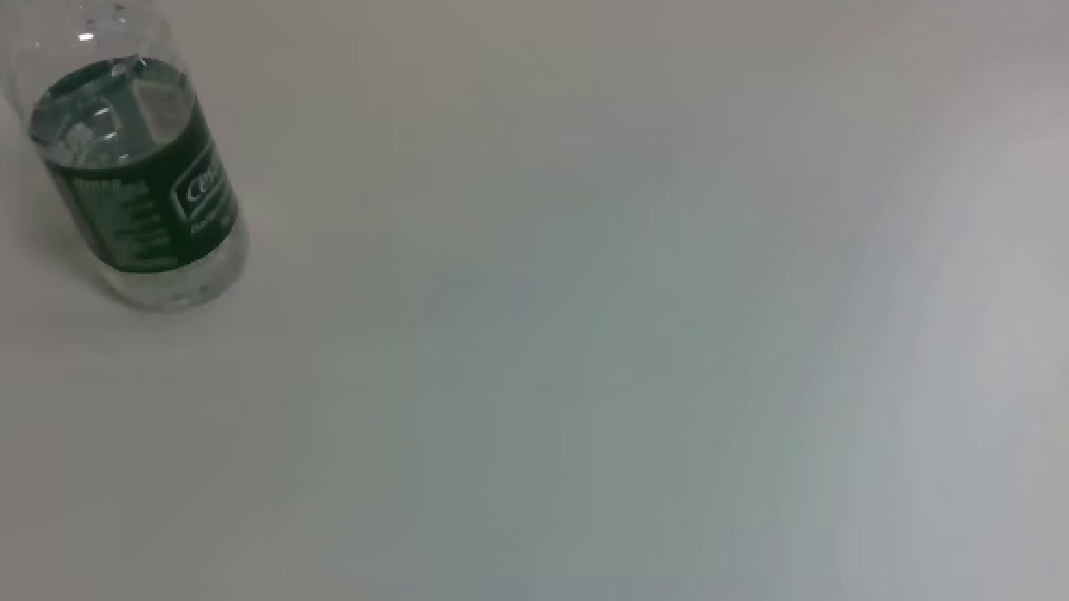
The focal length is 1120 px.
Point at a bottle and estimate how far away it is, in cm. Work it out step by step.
Pixel: (97, 82)
Edges: (46, 164), (197, 102)
Size in the image = sqrt((197 - 46)^2 + (164 - 102)^2) = 163 px
Actual size ≈ 5.4 cm
Depth = focal length * actual size / size in the image = 1120 * 5.4 / 163 = 37.1 cm
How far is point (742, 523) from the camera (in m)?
0.39
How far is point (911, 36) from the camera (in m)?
0.55
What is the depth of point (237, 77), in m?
0.53
